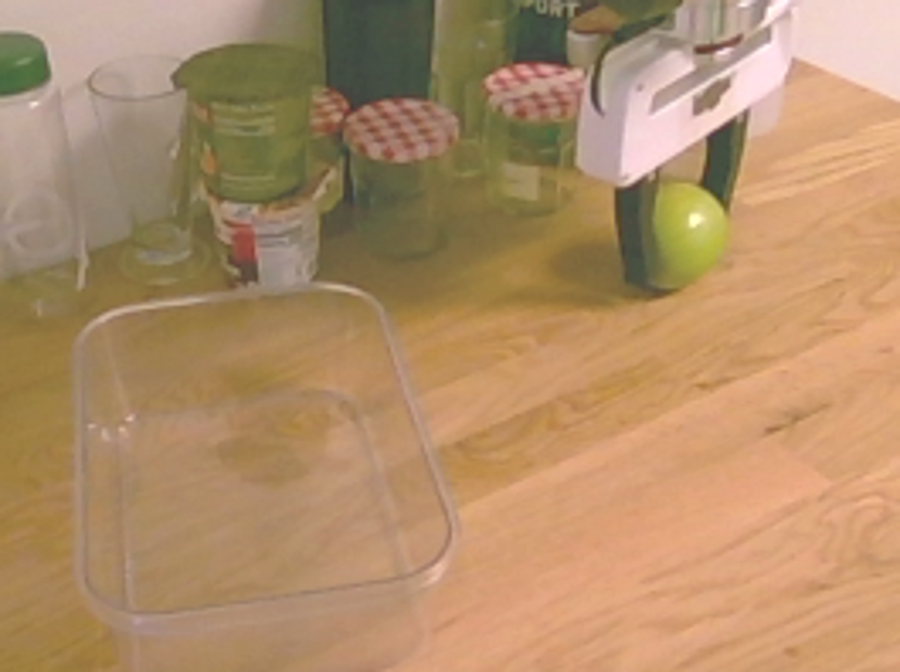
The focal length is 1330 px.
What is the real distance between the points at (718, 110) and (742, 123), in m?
0.05
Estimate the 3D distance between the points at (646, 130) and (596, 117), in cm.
3.5
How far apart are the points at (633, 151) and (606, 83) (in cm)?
4.7
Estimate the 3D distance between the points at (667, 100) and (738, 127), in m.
0.11
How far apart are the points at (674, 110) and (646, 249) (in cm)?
9.7
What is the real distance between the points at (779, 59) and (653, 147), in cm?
14.5
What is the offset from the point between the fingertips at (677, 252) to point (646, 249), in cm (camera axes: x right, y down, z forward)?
-3.4, 0.3, -5.3
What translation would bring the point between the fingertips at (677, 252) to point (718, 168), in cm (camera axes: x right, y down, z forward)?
2.5, -5.7, -1.0
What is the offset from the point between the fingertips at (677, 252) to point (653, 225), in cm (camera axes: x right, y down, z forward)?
-3.2, -1.2, -6.0
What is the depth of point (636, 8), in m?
0.67
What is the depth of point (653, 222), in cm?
86.5
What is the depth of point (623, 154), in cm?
79.6
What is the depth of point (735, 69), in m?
0.85
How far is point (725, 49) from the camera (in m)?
0.81
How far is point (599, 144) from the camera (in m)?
0.80
